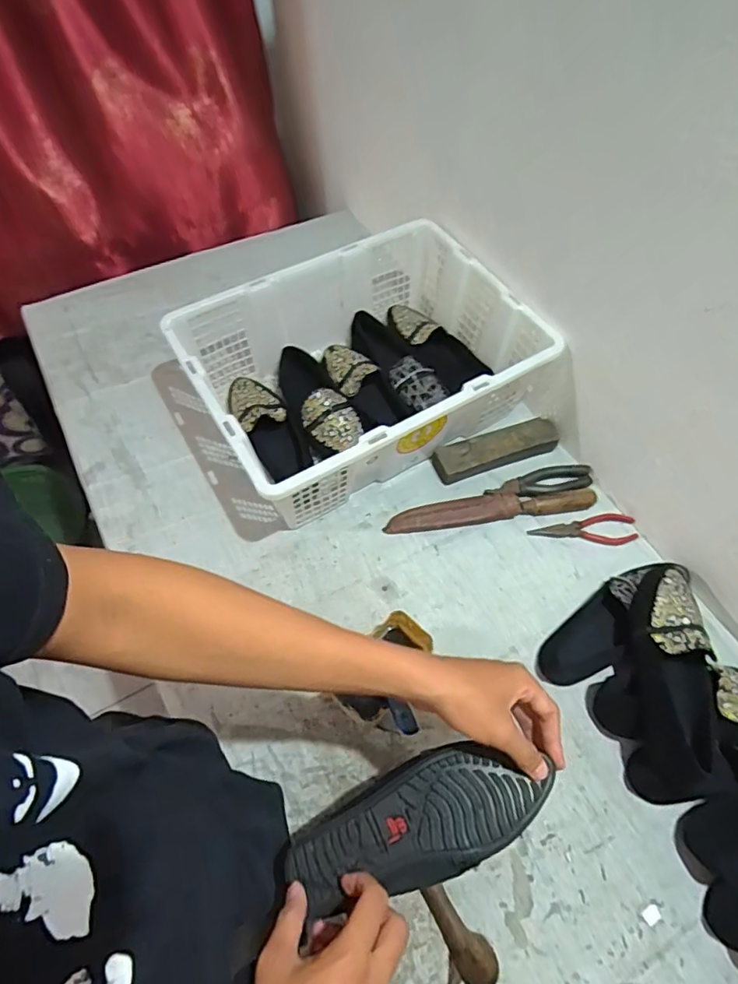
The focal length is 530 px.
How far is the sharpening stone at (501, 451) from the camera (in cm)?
82.4
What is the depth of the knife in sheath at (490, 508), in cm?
78.1
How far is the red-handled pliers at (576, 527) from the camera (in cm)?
77.2
